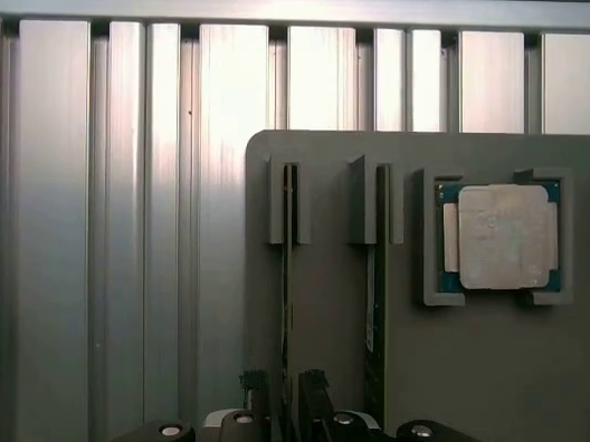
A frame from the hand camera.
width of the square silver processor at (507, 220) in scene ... 1.7 inches
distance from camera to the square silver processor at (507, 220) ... 7.1 inches
